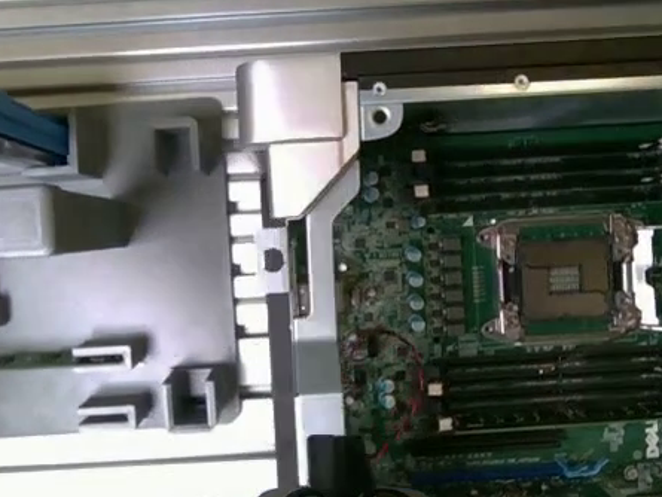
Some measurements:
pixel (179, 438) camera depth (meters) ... 0.372
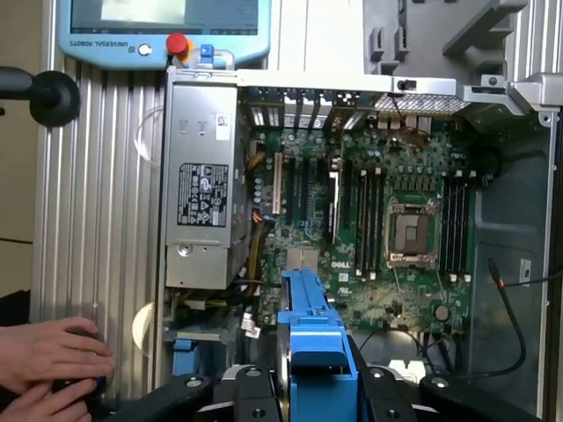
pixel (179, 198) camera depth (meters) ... 0.356
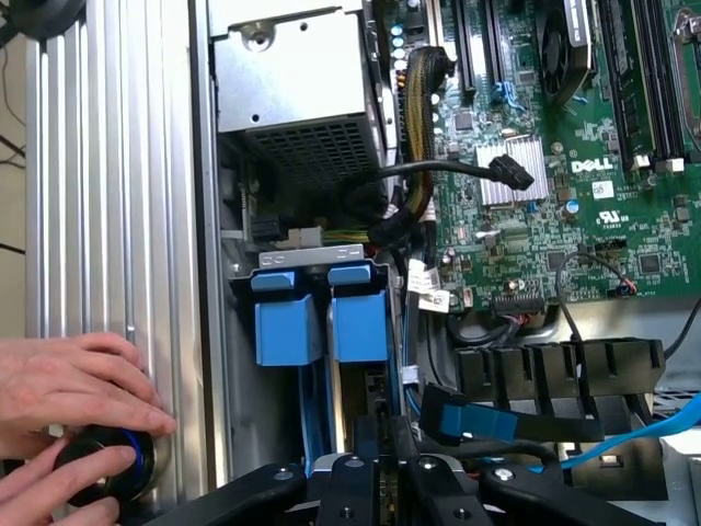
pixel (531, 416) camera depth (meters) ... 0.135
